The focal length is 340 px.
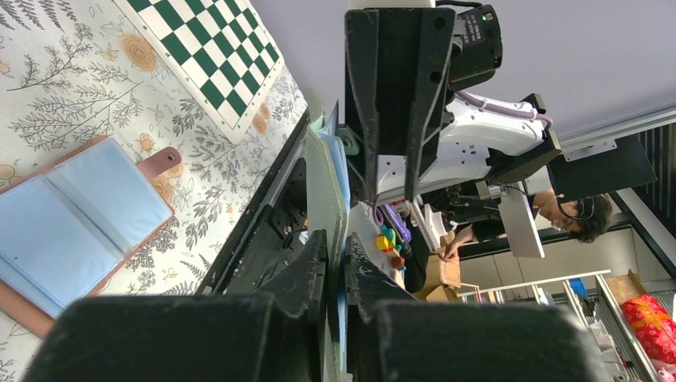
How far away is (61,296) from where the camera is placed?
0.857 feet

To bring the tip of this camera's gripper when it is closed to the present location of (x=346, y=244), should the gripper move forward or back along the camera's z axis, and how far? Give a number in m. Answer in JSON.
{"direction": "back", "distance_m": 0.026}

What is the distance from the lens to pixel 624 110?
749 mm

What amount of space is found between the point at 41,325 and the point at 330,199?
0.864 ft

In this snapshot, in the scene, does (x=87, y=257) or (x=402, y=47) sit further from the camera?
(x=87, y=257)

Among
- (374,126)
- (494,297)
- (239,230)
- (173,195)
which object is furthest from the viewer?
(494,297)

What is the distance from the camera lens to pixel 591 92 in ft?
2.41

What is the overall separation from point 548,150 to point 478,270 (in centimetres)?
463.1

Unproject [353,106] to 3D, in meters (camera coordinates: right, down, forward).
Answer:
(0.010, -0.063, 0.246)

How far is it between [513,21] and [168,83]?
0.64 metres

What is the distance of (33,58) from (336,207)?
0.34m

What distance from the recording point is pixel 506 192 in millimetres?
1101

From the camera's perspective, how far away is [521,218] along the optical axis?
105.8 cm

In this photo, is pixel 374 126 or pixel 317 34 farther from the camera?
pixel 317 34

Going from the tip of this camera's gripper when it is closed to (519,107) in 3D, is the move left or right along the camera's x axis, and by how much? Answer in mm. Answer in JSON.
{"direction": "right", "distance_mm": 241}

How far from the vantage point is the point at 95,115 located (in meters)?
0.34

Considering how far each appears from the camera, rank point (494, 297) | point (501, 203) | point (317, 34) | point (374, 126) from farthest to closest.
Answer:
point (494, 297), point (501, 203), point (317, 34), point (374, 126)

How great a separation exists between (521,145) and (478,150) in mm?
70

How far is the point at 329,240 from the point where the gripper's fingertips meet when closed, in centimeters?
2.2

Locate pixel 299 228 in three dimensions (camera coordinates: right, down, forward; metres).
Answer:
(-0.071, 0.060, 0.601)

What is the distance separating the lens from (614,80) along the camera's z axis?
2.344 ft

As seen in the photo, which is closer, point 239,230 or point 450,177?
point 239,230

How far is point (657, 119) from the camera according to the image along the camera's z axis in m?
0.73

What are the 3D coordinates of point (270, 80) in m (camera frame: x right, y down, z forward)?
(-0.137, -0.226, 0.677)

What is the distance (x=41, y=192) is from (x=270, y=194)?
0.32 meters

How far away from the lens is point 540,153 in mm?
469

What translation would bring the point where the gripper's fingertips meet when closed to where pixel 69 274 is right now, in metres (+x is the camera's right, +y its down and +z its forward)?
(-0.212, 0.045, 0.120)
